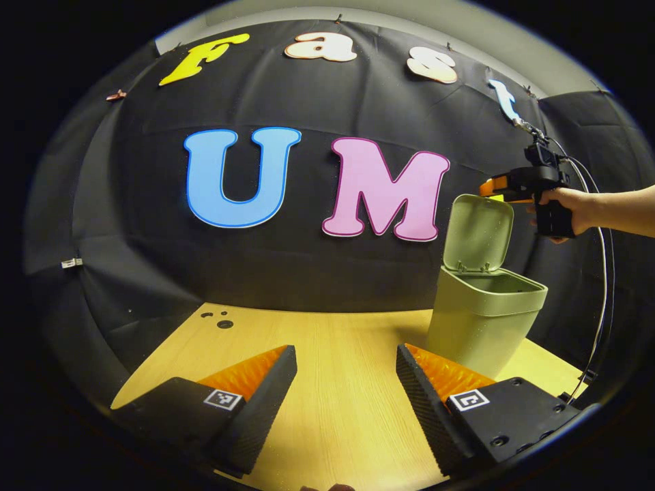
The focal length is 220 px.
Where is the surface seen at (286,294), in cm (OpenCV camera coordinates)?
(-12.5, 16.7, 64.1)

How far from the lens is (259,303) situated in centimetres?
64.6

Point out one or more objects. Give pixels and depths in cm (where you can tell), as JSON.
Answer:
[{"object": "wooden table", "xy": [328, 416], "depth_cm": 28.0}, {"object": "pale green bin", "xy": [481, 320], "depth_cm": 28.4}, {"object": "cable", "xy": [604, 307]}]

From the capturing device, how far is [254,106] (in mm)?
451

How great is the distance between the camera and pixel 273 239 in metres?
0.580

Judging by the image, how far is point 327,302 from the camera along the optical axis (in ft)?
2.156

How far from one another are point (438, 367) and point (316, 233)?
51.3 centimetres

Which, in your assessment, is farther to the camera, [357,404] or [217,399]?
[357,404]

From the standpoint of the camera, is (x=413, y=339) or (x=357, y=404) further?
(x=413, y=339)

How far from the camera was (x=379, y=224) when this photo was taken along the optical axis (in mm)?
574

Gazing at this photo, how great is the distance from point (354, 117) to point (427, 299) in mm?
668

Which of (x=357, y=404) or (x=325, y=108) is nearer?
(x=357, y=404)

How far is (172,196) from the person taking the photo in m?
0.498

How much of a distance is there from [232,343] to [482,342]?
1.945 ft

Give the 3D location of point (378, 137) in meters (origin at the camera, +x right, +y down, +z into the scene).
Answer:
(0.130, -0.331, 0.509)

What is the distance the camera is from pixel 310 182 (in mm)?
539

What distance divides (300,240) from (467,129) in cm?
65.2

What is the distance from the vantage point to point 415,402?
0.076 meters
